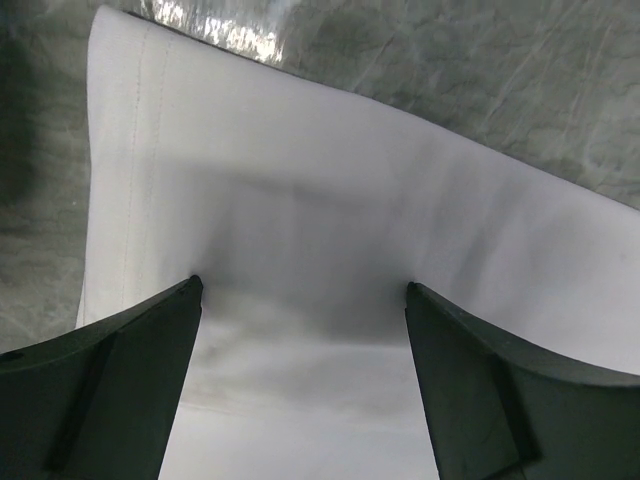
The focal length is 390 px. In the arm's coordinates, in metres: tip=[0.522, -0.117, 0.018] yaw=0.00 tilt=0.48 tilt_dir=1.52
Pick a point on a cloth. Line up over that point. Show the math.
Cloth: at (310, 199)
Going straight down, the gripper lands at: (303, 287)
Gap right in the picture ≈ 0.002 m
Gap up in the picture ≈ 0.035 m
Picture right, in the arm's axes = (cos(yaw), sin(yaw)) = (cos(0.00), sin(0.00)) = (1.000, 0.000)
Picture up, in the arm's axes = (-sin(yaw), cos(yaw)) = (0.000, 1.000)
Move = gap right · picture right + gap up · picture up = 0.002 · (1.000, 0.000) + 0.035 · (0.000, 1.000) = (0.002, 0.035) m
New position = tip + move = (0.522, -0.117) + (0.002, 0.035) = (0.524, -0.082) m
Length of the move = √(0.002² + 0.035²) = 0.035 m
Lined up before moving (within 0.02 m)? 0.035 ≥ 0.02, so no
